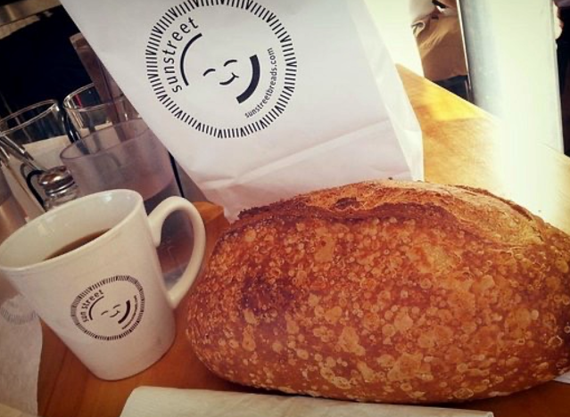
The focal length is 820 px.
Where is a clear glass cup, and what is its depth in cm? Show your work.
Position in the image: (136, 174)
Edge pixels: (96, 131), (189, 257)
Apparent size = √((189 - 96)² + (257 - 131)²) = 157 px
Actual size ≈ 11.4 cm
Distance from the camera = focal length · actual size / apparent size = 820 · 11.4 / 157 = 59.5 cm
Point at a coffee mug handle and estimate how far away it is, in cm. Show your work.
Position in the image: (195, 249)
Edge pixels: (174, 197), (177, 305)
Apparent size = √((177 - 174)² + (305 - 197)²) = 108 px
Actual size ≈ 7.2 cm
Distance from the camera = focal length · actual size / apparent size = 820 · 7.2 / 108 = 54.7 cm
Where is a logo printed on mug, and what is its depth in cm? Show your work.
Position in the image: (110, 307)
Edge pixels: (75, 324), (143, 291)
Apparent size = √((143 - 75)² + (324 - 291)²) = 76 px
Actual size ≈ 4.6 cm
Distance from the camera = focal length · actual size / apparent size = 820 · 4.6 / 76 = 49.6 cm
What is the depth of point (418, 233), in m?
0.450
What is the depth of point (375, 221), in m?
0.461
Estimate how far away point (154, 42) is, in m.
0.507
